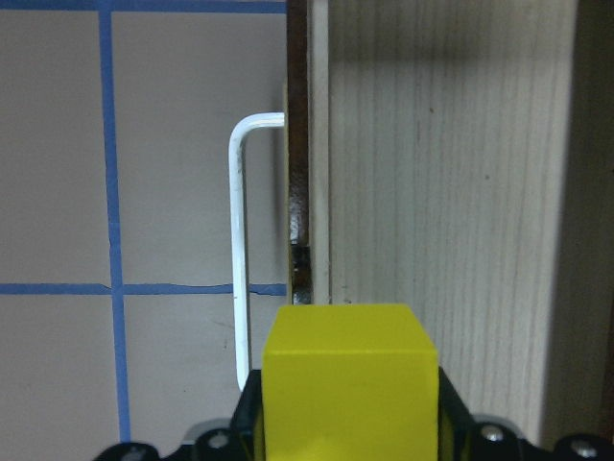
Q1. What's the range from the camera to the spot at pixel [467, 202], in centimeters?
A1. about 26.5 centimeters

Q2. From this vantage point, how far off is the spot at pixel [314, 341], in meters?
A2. about 0.140 meters

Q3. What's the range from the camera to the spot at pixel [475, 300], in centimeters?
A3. about 27.2 centimeters

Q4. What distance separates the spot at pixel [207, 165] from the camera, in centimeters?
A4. about 38.9 centimeters

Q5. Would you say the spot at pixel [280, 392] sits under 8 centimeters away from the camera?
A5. no

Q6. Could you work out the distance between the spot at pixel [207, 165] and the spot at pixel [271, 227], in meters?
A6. about 0.078 meters

